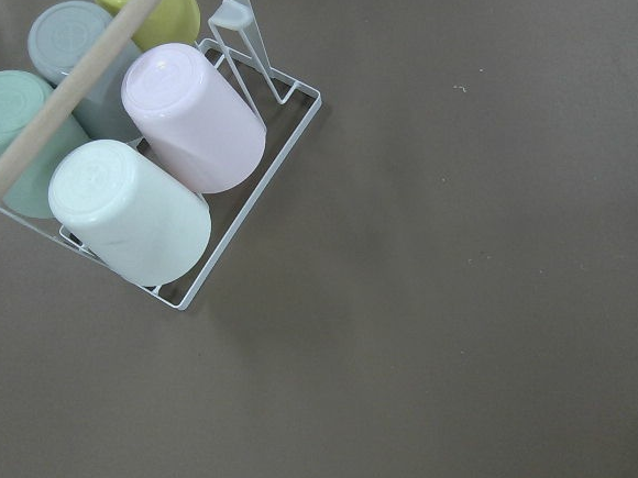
Not the pixel distance, the real one: how far is the spot at (169, 362) from the spot at (273, 340)? A rough figure will do.
Answer: 9 centimetres.
How far is the spot at (169, 362) from me, looking through this camera? A rough figure will do.
Answer: 41 centimetres.
How far is the spot at (166, 207) from me, looking through this camera? A rough figure will do.
Answer: 31 centimetres.
Find which of the spot at (488, 378) and the spot at (131, 58) lies farther from the camera.
Answer: The spot at (488, 378).
Checking: how far is the spot at (573, 48) from my camera right now? A rough figure will do.
Answer: 46 centimetres.
Looking at this photo, what's the depth of the spot at (273, 340)? A rough figure will do.
Answer: 41 centimetres.
Kindly provide the distance between the spot at (283, 332) and the spot at (573, 48). A rough figure will do.
Answer: 36 centimetres.
